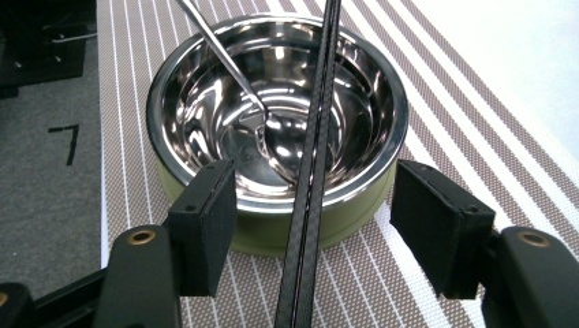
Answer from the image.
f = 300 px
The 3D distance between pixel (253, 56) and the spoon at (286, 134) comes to 0.060 m.
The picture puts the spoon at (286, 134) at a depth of 0.183 m.
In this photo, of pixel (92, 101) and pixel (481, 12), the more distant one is pixel (92, 101).
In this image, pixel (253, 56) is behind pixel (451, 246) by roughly 0.128 m.
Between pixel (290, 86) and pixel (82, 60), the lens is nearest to pixel (290, 86).
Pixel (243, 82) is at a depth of 0.184 m.
